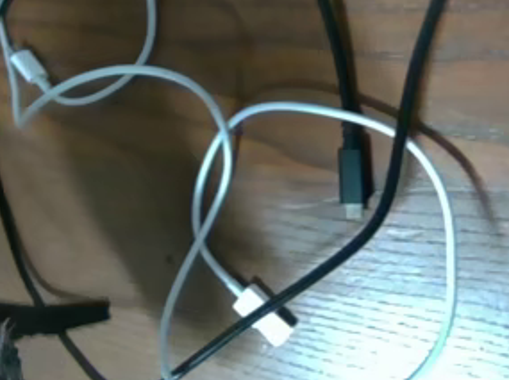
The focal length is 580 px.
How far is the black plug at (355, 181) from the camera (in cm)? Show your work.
True span ≈ 3.6 cm
Opposite edges: (352, 125), (357, 218)
Apparent span = √((357 - 352)² + (218 - 125)²) = 93 px
Depth = focal length · true span / apparent span = 580 · 3.6 / 93 = 22.5 cm
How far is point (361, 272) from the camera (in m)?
0.228
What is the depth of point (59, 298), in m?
0.311
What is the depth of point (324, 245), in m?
0.234
